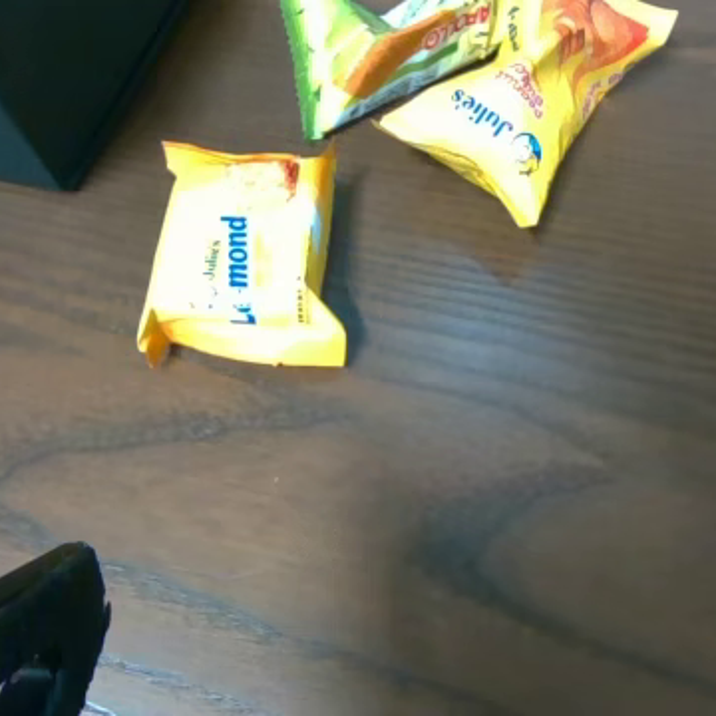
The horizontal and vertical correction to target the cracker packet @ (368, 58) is 0.01 meters to the left and 0.07 meters up.
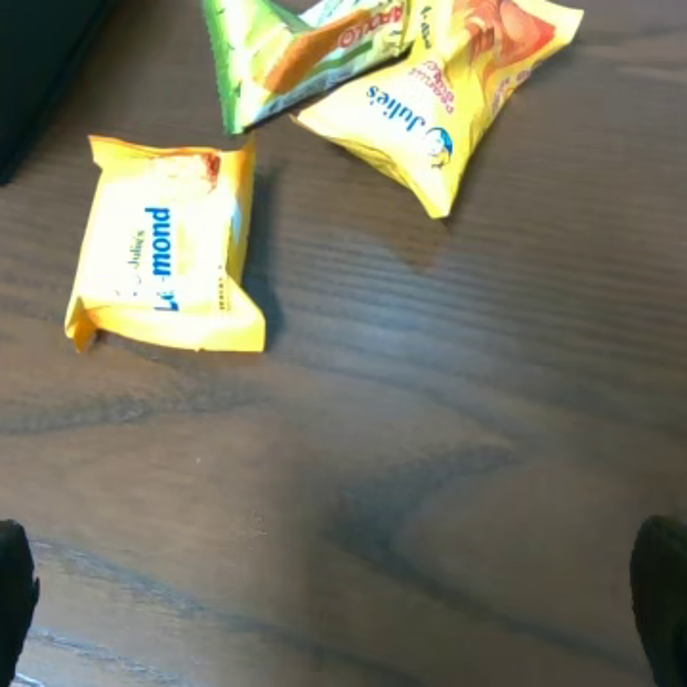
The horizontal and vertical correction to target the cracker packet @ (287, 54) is 0.01 meters to the left and 0.07 meters up.
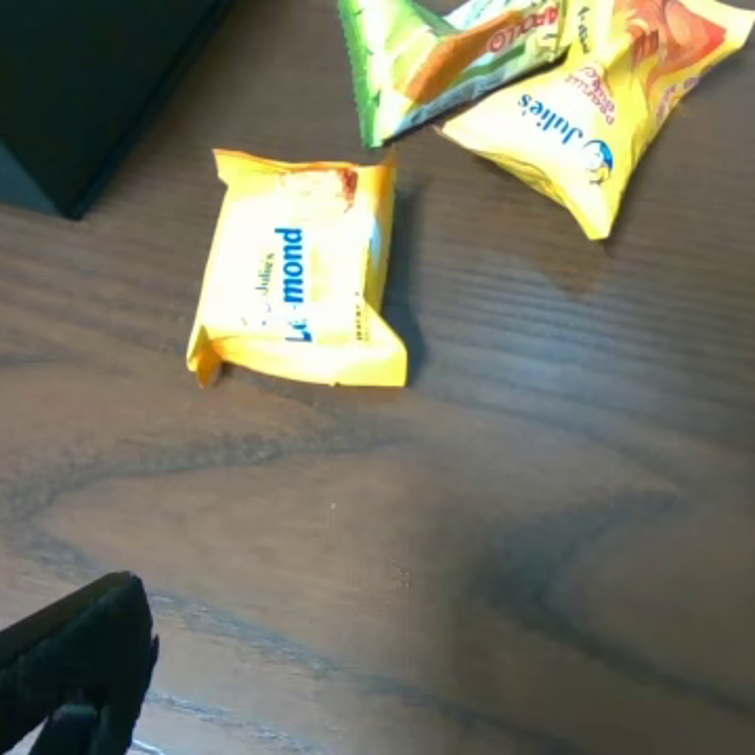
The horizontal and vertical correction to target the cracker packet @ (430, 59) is 0.01 meters to the left and 0.07 meters up.
